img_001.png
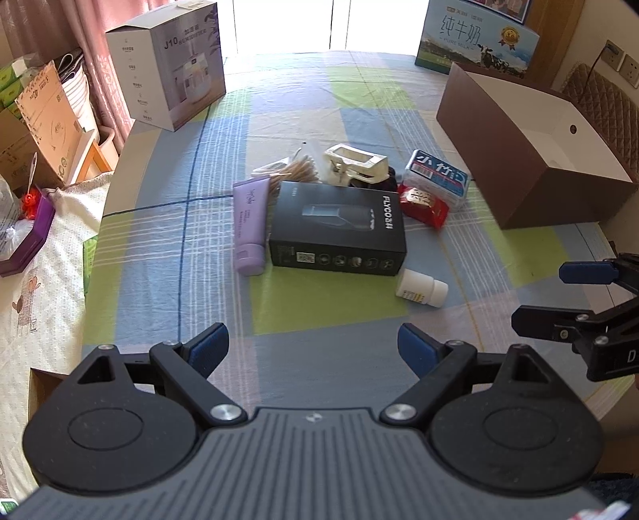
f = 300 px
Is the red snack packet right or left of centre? Right
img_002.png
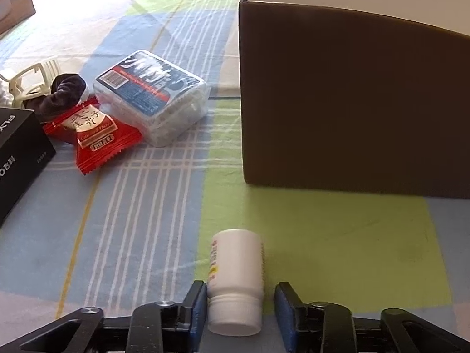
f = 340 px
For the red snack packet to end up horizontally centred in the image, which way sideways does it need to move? Right
